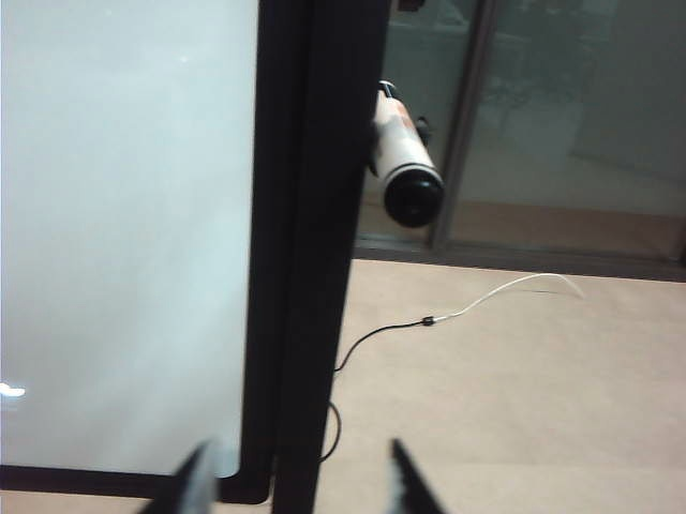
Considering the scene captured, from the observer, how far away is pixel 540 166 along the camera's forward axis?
178.7cm

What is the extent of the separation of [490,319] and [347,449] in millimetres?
777

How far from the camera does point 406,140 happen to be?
13.7 centimetres

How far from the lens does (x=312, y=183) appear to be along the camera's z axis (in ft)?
0.500

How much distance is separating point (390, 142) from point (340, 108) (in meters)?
0.018

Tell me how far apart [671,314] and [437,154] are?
1.074 meters

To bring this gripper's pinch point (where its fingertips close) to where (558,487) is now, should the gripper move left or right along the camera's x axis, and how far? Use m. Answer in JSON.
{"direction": "right", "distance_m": 0.483}

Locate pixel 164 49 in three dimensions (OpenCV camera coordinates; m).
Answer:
(-0.056, -0.062, 0.148)

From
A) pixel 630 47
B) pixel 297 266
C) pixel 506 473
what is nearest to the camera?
pixel 297 266

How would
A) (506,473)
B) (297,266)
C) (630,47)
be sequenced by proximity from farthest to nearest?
(630,47), (506,473), (297,266)

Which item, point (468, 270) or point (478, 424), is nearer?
point (478, 424)

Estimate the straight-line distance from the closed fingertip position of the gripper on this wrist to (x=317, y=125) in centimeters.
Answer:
9.0

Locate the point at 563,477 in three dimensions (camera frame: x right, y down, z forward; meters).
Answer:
(0.497, 0.515, 1.136)

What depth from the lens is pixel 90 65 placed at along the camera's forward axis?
0.490ft

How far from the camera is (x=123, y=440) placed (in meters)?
0.222

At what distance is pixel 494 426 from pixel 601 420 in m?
0.324

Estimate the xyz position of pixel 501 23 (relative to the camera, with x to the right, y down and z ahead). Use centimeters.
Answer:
(47.8, -73.2, 154.2)

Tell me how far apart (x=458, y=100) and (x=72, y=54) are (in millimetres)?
1649

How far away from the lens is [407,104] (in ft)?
5.519

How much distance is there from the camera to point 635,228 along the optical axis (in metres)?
1.922

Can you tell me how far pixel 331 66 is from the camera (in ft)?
0.447

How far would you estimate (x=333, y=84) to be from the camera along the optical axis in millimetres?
139

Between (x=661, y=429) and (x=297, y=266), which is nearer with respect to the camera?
(x=297, y=266)

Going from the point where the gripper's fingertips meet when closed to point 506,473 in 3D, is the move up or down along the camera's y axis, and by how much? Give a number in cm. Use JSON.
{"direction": "down", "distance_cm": 46.2}

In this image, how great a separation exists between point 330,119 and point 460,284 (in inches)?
69.91

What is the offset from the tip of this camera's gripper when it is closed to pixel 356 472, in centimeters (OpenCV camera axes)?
(2.5, 43.8, 97.2)

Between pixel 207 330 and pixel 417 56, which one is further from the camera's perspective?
pixel 417 56
